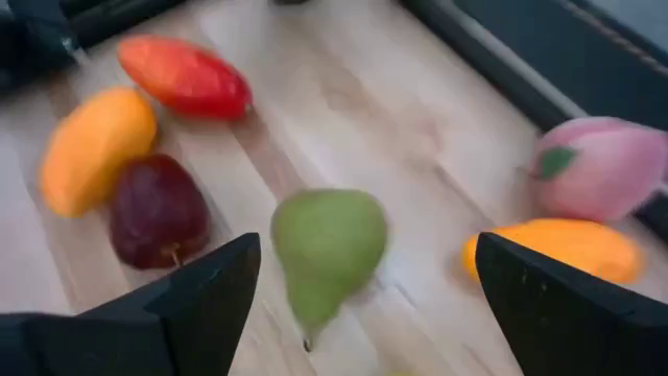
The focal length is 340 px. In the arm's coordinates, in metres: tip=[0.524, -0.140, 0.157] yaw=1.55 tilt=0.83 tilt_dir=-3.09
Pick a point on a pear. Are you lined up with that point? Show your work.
Pear: pixel (328, 220)
Spot straight below the gripper: (367, 311)
Gap right in the picture ≈ -0.023 m
Gap up in the picture ≈ 0.044 m
Picture right, in the arm's axes = (cos(yaw), sin(yaw)) = (cos(1.55), sin(1.55)) = (0.021, 1.000)
Picture up, in the arm's axes = (-sin(yaw), cos(yaw)) = (-1.000, 0.021)
Move = gap right × picture right + gap up × picture up = -0.023 × (0.021, 1.000) + 0.044 × (-1.000, 0.021) = (-0.044, -0.022) m
New position = tip + move = (0.524, -0.140) + (-0.044, -0.022) = (0.480, -0.162) m
Distance to move = √((-0.044)² + (-0.022)²) = 0.049 m
Lined up (within 0.02 m)? 0.049 ≥ 0.02, so no
